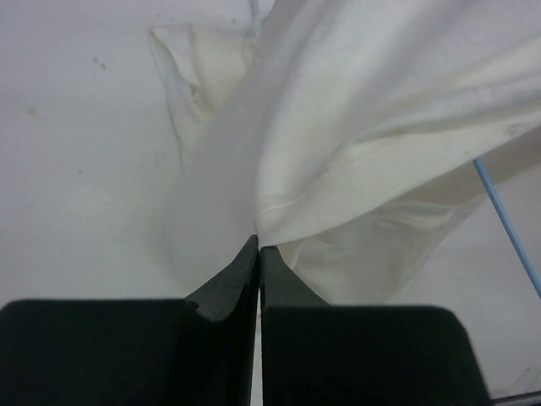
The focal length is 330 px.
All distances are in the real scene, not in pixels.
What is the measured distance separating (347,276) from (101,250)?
0.973 ft

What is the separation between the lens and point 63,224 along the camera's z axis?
36.7cm

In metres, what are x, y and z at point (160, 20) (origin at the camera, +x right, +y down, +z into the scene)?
(-0.152, -0.243, 0.428)

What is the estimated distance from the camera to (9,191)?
359 millimetres

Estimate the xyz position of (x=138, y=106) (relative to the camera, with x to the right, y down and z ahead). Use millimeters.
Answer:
(-171, -122, 406)

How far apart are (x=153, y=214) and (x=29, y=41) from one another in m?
0.250

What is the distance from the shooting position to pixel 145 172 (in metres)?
0.397

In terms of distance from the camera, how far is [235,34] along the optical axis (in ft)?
1.483

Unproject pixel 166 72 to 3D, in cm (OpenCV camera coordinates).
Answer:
(-14.0, -17.1, 42.1)

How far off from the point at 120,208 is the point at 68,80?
0.545 feet

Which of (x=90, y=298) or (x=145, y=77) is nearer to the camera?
(x=90, y=298)

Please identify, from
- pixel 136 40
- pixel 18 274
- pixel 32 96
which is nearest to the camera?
pixel 18 274

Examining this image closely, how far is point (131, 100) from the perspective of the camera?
1.329 feet

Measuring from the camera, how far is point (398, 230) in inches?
17.32

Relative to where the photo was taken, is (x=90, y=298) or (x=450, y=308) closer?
(x=90, y=298)

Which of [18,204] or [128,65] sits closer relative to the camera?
[18,204]

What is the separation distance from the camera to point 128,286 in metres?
0.375

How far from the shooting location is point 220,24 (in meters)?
0.448

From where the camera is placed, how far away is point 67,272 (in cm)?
36.1

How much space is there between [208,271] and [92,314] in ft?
1.201

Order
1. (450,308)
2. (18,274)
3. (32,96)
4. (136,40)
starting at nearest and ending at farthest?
(18,274) → (32,96) → (136,40) → (450,308)

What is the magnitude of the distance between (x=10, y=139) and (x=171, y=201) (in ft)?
0.617

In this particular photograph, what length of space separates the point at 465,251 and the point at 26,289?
0.575m
